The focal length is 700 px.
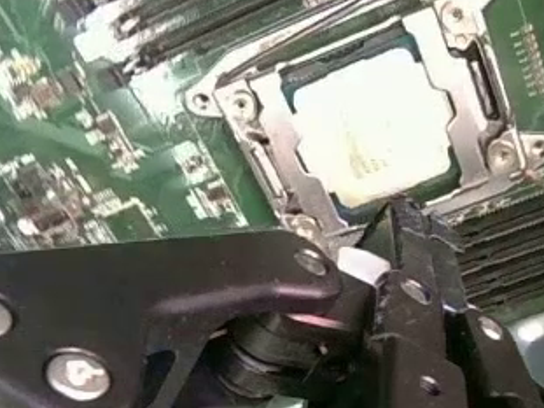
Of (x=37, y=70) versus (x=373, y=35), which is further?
(x=37, y=70)

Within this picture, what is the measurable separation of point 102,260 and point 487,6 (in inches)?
6.13

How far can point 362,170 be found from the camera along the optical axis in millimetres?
222

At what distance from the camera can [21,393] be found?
0.216ft

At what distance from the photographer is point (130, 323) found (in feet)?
0.265

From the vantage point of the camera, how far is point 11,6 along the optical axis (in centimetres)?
22.2

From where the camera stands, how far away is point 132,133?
0.235 meters

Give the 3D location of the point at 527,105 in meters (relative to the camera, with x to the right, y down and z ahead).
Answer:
(0.080, -0.031, 0.214)

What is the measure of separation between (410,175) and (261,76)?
0.055 metres

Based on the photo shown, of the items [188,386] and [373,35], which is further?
[373,35]

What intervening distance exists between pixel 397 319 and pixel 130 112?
0.148 metres

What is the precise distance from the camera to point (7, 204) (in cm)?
25.2

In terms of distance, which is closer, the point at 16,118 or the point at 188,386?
the point at 188,386

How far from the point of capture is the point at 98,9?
209mm

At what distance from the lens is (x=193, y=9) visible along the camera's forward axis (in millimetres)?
213

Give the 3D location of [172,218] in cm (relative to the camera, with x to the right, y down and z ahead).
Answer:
(-3.4, 0.5, 24.7)

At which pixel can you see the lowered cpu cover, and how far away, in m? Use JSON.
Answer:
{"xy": [481, 76], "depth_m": 0.208}
